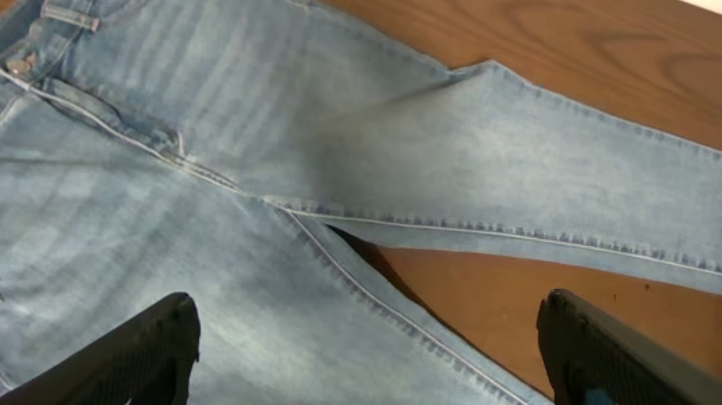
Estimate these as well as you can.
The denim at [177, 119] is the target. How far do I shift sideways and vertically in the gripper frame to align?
18.2 cm left; 8.2 cm down
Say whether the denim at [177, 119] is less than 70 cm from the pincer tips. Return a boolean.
true
